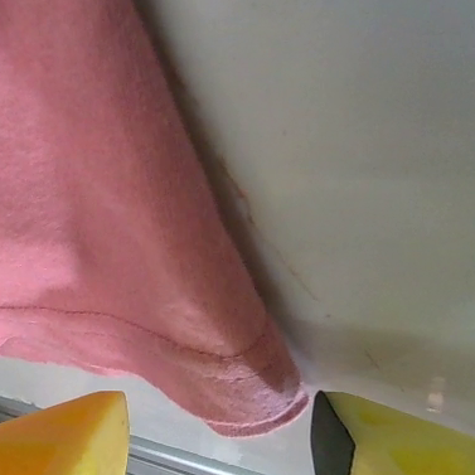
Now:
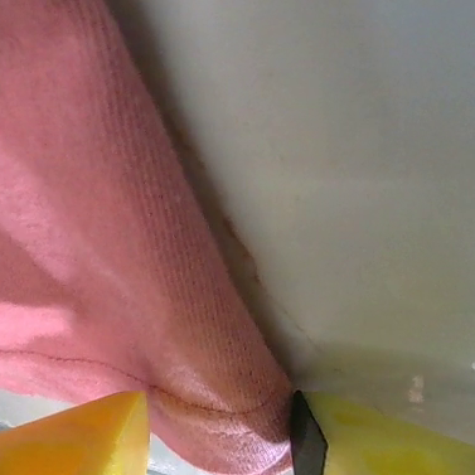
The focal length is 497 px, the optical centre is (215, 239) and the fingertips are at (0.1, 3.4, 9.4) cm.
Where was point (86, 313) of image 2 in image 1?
[89, 256]
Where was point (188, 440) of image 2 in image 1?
[185, 386]
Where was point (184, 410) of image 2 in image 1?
[179, 353]
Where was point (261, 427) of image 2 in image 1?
[252, 374]
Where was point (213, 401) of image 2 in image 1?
[204, 343]
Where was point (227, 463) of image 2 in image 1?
[221, 409]
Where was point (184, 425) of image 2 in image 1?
[180, 369]
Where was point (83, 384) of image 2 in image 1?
[91, 339]
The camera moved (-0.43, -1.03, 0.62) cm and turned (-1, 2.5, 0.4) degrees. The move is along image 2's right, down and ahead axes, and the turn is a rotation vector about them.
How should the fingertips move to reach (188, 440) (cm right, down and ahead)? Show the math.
In image 1: (185, 386)
Lens distortion: small
With the camera's turn undone = (185, 386) rotated by (1, -2.5, -0.4) degrees = (164, 377)
Shift in y = 377 − 440 = -63 px
Pixels from centre = 377 − 239 = 138 px
Depth = (focal length × move down − pixels from centre × move ahead) ÷ shift = (497 × (-1.03) − 138 × 0.62) ÷ (-63) = (-511.91 − 85.56) ÷ (-63) = -597.47 ÷ (-63) = 9.5 cm
Right of the camera = (x − centre x) × depth ÷ focal length = (188 − 215) × 9.5 ÷ 497 = -0.5 cm
Down from the camera = (y − centre y) × depth ÷ focal length = (440 − 239) × 9.5 ÷ 497 = 3.8 cm
From the fingertips = (right, down, depth) − fingertips = (-0.5, 3.8, 9.5) − (0.1, 3.4, 9.4) = (-0.6, 0.4, 0.1) cm
Is that point where the fingertips would close? yes
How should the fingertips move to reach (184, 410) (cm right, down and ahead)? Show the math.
In image 1: (179, 353)
Lens distortion: small
With the camera's turn undone = (179, 353) rotated by (1, -2.5, -0.4) degrees = (158, 345)
Shift in y = 345 − 410 = -65 px
Pixels from centre = 345 − 239 = 106 px
Depth = (focal length × move down − pixels from centre × move ahead) ÷ shift = (497 × (-1.03) − 106 × 0.62) ÷ (-65) = (-511.91 − 65.72) ÷ (-65) = -577.63 ÷ (-65) = 8.9 cm
Right of the camera = (x − centre x) × depth ÷ focal length = (184 − 215) × 8.9 ÷ 497 = -0.6 cm
Down from the camera = (y − centre y) × depth ÷ focal length = (410 − 239) × 8.9 ÷ 497 = 3.1 cm
From the fingertips = (right, down, depth) − fingertips = (-0.6, 3.1, 8.9) − (0.1, 3.4, 9.4) = (-0.7, -0.3, -0.5) cm
Is that point where the fingertips would close? yes
